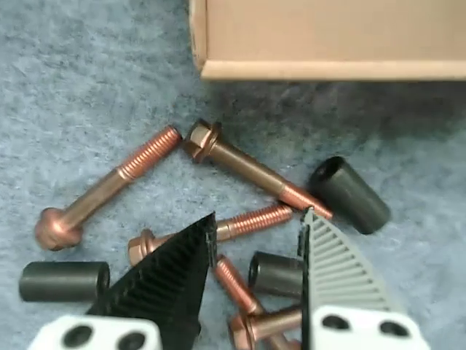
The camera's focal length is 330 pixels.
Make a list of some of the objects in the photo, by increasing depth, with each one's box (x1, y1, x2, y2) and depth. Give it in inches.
copper flange bolt: [184, 120, 332, 219], 5.3 in
black cylindrical sleeve: [310, 156, 391, 235], 5.4 in
copper flange bolt: [35, 125, 182, 251], 5.4 in
copper flange bolt: [128, 204, 293, 266], 5.6 in
black cylindrical sleeve: [19, 262, 110, 302], 5.7 in
copper flange bolt: [229, 306, 302, 350], 5.7 in
black cylindrical sleeve: [248, 252, 303, 299], 5.8 in
copper flange bolt: [214, 255, 296, 350], 6.1 in

